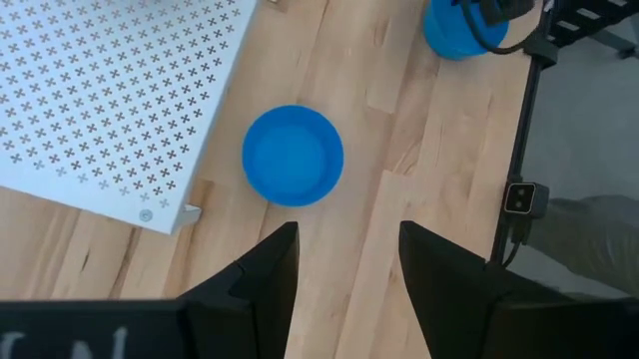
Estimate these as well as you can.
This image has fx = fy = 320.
**Question:** Point to a bowl, then give the depth in centimeters. If something is missing from the image, reply 'can't see it'.
**Answer:** (292, 154), 42.3 centimeters

